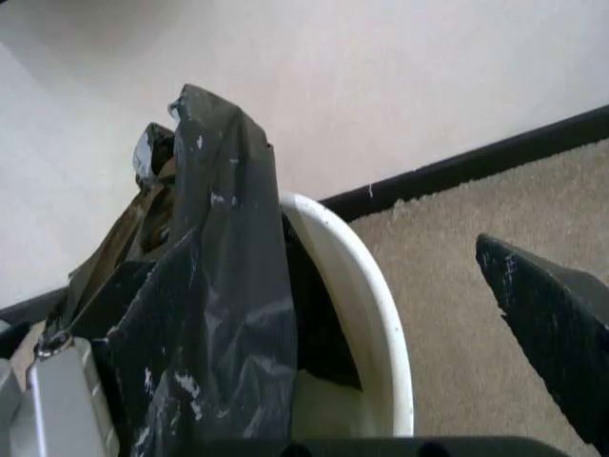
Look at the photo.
### Find the distance between the bag at (214, 314) and the camera. Measure in centimeters.
16.3 centimeters or so.

### Taking depth into account, what's the distance between the spot at pixel (501, 151) and the bag at (214, 314), in centimeters?
Around 52.0 centimeters, point to point.

### How far apart are the spot at pixel (71, 72) and the spot at pixel (304, 128) in real space, point to point, in centimeters?
Close to 29.5 centimeters.

### Say the depth of the spot at pixel (501, 151). Measure in centimeters.
Approximately 50.0 centimeters.

### the depth at the spot at pixel (71, 72), in centimeters?
Approximately 36.9 centimeters.

### How much more distant than the spot at pixel (383, 326) is the spot at pixel (304, 128), in centimeters?
The gap is 25.2 centimeters.

### I'd like the distance from the camera to the spot at pixel (31, 119). Measure in centimeters.
It's roughly 39.9 centimeters from the lens.

